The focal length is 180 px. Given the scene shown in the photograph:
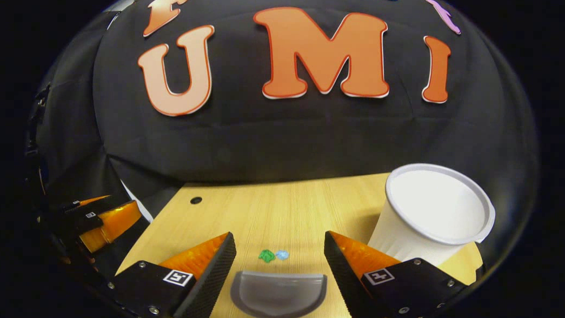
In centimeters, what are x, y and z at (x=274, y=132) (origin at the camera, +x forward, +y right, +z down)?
(49.5, -2.3, -8.6)

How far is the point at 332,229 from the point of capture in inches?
16.39

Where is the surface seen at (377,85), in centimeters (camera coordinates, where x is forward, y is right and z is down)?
(40.7, 27.9, -24.3)

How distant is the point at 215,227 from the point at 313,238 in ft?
0.907

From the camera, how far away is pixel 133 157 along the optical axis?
48.4cm

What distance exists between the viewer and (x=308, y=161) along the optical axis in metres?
0.562

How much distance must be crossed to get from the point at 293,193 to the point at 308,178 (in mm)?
88

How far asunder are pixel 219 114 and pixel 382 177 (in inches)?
25.41

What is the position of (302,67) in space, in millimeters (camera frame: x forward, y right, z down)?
(388, 54, -268)

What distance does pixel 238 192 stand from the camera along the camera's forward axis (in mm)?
605

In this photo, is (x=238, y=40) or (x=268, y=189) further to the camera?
(x=268, y=189)

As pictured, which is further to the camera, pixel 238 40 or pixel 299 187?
pixel 299 187

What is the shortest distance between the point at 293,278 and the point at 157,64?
29.42 inches

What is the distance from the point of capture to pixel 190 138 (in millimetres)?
494

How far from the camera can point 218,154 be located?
52.9 cm

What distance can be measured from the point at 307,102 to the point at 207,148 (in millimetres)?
343

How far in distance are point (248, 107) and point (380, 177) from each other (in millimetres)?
571

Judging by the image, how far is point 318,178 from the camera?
62.3 cm

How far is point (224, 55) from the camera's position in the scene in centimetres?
36.9

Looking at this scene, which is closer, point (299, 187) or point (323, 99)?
point (323, 99)

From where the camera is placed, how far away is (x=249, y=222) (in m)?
0.463
